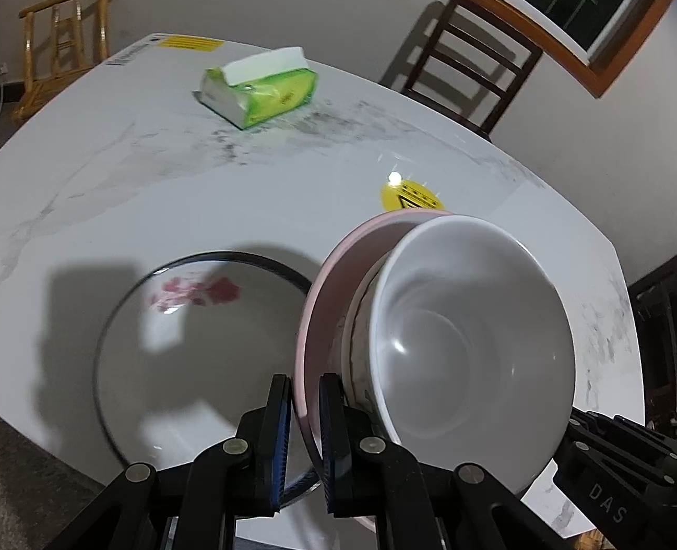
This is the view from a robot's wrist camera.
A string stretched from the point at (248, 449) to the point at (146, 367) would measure 17.0 centimeters.
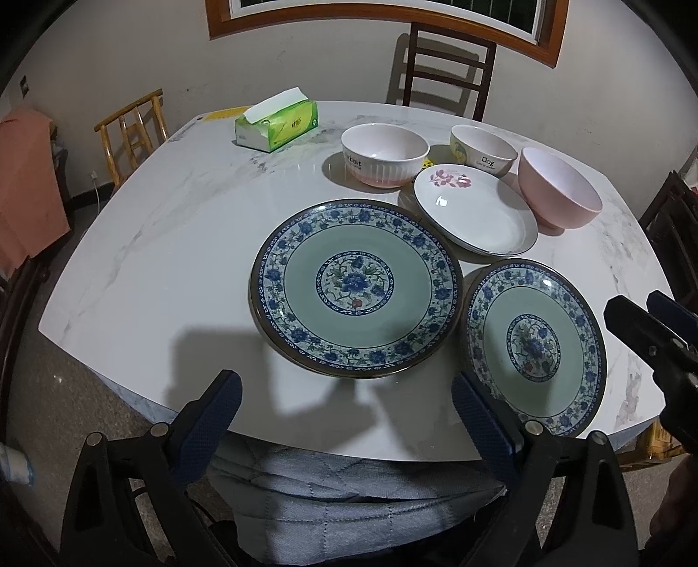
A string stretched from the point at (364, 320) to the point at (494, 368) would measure 12.6 centimeters.
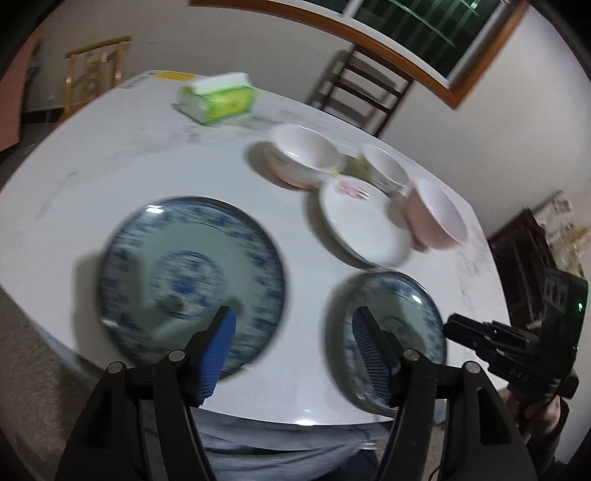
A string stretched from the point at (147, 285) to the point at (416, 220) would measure 39.3 centimeters.
